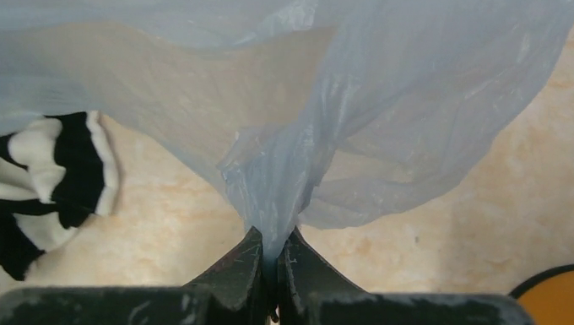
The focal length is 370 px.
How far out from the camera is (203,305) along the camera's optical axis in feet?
0.12

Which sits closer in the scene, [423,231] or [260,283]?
[260,283]

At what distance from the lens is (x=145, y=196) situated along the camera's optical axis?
457 mm

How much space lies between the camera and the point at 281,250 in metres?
0.10

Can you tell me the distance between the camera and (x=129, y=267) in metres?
0.44

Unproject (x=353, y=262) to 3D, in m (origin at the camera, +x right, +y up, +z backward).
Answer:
(0.073, -0.110, -0.403)

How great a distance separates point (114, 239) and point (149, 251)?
51 mm

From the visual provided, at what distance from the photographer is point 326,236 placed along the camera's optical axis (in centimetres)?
41.3

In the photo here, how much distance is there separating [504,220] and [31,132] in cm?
56.6

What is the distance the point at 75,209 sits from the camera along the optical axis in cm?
44.7

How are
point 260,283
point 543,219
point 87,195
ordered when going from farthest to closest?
point 87,195
point 543,219
point 260,283

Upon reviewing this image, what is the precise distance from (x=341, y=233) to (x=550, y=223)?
0.22 meters

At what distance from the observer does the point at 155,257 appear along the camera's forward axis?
0.44 m

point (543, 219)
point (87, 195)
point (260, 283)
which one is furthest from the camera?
point (87, 195)

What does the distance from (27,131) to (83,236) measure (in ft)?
0.49

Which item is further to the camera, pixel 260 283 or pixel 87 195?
pixel 87 195

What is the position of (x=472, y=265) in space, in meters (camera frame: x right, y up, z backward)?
(0.196, -0.109, -0.384)

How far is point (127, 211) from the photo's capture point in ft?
1.50

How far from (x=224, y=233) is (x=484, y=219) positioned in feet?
0.95

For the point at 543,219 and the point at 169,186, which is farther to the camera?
the point at 169,186

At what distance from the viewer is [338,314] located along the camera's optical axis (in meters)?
0.03

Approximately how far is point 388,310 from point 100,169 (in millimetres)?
488

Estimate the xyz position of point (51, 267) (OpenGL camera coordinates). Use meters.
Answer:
(-0.300, -0.133, -0.457)
